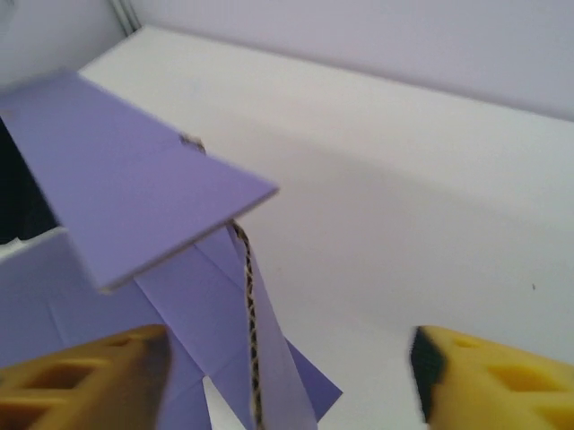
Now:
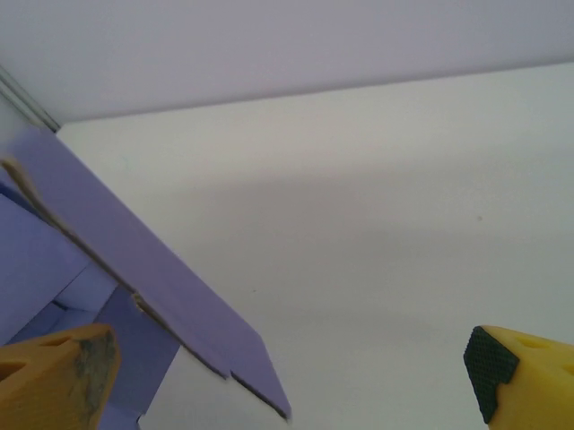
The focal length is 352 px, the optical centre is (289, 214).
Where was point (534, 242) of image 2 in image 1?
out of view
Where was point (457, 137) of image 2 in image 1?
[542, 187]
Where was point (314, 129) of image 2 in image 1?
[392, 122]
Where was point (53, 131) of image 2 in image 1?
[133, 30]
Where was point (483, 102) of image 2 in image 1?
out of view
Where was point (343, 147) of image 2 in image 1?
[416, 152]
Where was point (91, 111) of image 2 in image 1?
[176, 22]
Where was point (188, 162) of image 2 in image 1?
[254, 110]
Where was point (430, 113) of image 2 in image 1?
[522, 149]
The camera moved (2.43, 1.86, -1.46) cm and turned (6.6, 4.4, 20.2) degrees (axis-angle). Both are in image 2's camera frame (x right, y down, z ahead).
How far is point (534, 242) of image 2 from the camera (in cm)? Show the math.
Same point in image 1: out of view, so can't triangulate
Depth by eye ≈ 30.5 cm
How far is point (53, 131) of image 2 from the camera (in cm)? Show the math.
Same point in image 1: (133, 30)
Lens distortion: small
With the camera's turn undone = (133, 30) rotated by (-6.6, -4.4, -20.2) degrees = (60, 140)
Parallax in y = 140 − 131 = 9 px, too small to triangulate
Depth by eye ≈ 74.4 cm
